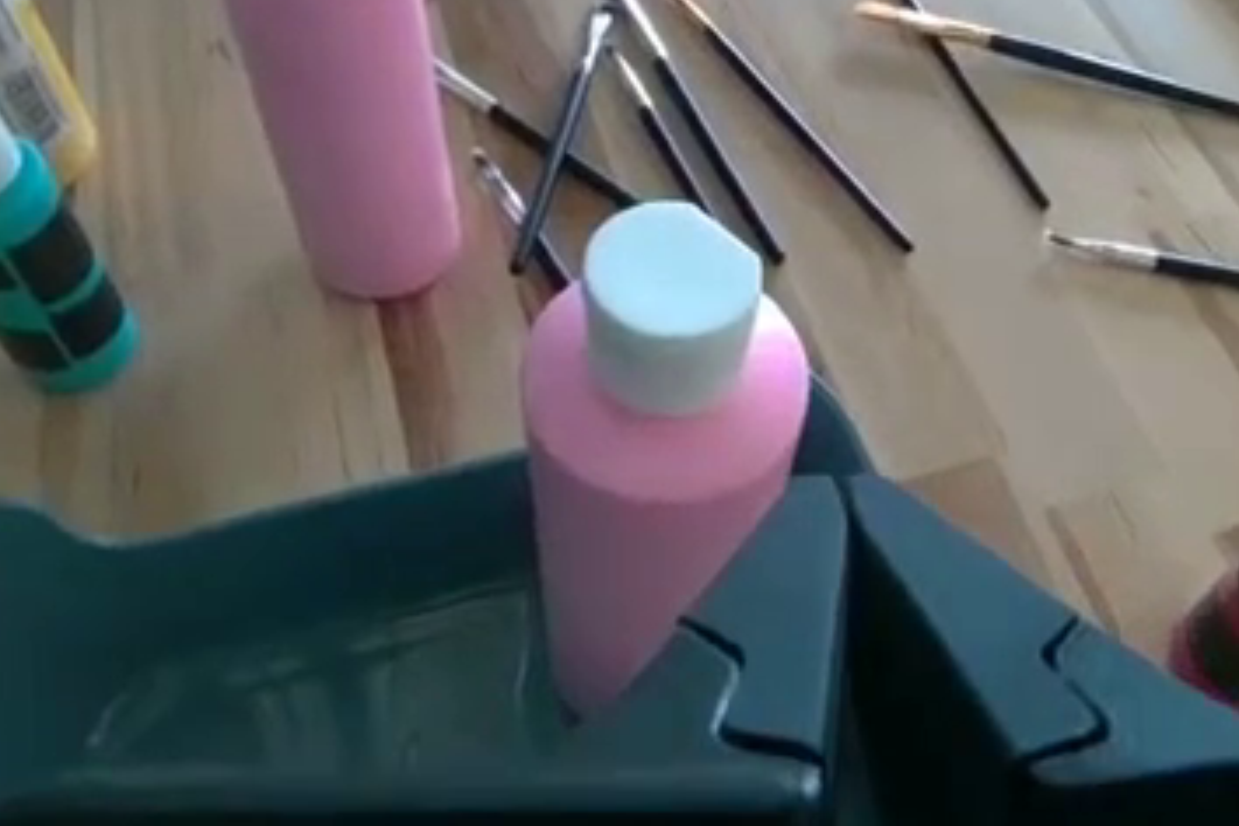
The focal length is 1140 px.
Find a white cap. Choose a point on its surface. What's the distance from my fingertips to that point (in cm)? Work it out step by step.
Where the fingertips would meet: pixel (861, 515), depth ≈ 10.9 cm
White cap: pixel (670, 271), depth ≈ 17.0 cm
Ahead = object depth − fingertip depth = 17.0 − 10.9 = 6.1 cm
Right of the fingertips ≈ -2.3 cm
Down from the fingertips ≈ -2.6 cm
Distance = √(ahead² + right² + down²) = √(6.1² + (-2.3)² + (-2.6)²) = 7.0 cm
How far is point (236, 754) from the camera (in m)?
0.276
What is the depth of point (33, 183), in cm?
28.4
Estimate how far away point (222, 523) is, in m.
0.260
